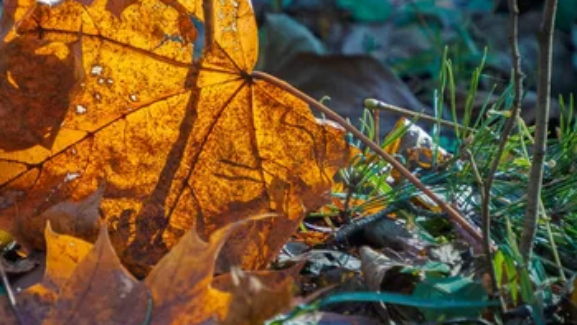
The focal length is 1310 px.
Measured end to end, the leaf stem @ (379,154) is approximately 9.5 cm.
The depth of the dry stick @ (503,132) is 42.4 cm.
